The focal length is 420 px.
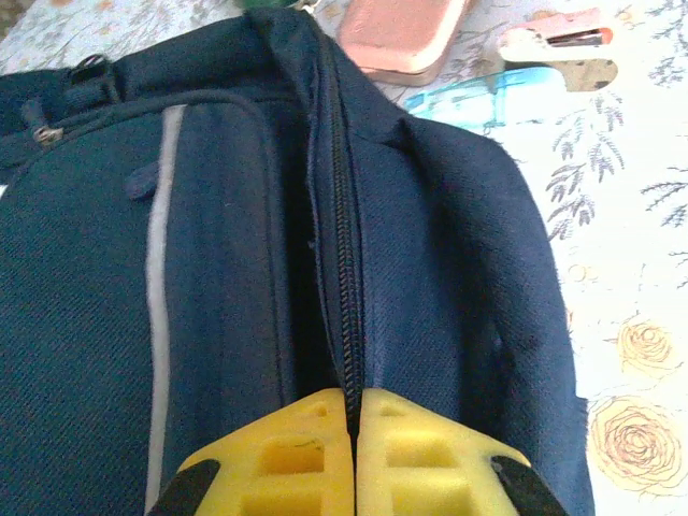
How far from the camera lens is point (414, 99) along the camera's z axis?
243mm

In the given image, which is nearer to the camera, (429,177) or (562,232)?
(429,177)

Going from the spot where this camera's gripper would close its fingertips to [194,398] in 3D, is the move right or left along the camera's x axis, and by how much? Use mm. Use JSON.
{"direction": "left", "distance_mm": 48}

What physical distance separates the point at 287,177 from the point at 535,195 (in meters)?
0.145

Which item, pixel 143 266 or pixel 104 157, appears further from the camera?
pixel 104 157

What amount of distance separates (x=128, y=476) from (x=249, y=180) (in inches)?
3.97

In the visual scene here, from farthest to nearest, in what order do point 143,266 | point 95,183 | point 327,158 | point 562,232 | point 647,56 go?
point 647,56 → point 562,232 → point 95,183 → point 143,266 → point 327,158

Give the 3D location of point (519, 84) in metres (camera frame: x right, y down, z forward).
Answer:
(0.091, -0.093, 0.221)

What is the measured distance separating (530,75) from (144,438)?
9.44 inches

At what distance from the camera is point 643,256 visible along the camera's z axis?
0.196 m

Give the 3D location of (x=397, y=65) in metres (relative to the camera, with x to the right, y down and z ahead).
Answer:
(0.030, -0.118, 0.254)

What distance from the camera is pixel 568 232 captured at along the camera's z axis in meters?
0.210

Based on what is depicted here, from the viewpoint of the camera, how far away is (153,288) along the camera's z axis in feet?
0.477

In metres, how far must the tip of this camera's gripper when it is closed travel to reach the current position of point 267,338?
0.039

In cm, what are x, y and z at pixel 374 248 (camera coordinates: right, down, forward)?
(0.7, -0.3, 10.8)

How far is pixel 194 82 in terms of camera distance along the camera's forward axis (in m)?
0.207

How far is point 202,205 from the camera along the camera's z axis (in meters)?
0.151

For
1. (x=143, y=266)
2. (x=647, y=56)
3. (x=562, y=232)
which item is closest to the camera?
(x=143, y=266)

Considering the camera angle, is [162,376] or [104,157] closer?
[162,376]

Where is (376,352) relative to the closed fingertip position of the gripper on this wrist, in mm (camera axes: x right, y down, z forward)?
(5, -13, 4)

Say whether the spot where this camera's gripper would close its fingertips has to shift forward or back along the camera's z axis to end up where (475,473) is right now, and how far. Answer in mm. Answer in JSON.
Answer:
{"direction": "back", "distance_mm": 34}

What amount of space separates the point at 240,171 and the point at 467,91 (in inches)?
5.83

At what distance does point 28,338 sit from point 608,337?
0.236m

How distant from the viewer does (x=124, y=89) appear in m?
0.232

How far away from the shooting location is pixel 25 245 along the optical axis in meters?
0.172

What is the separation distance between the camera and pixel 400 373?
110 millimetres
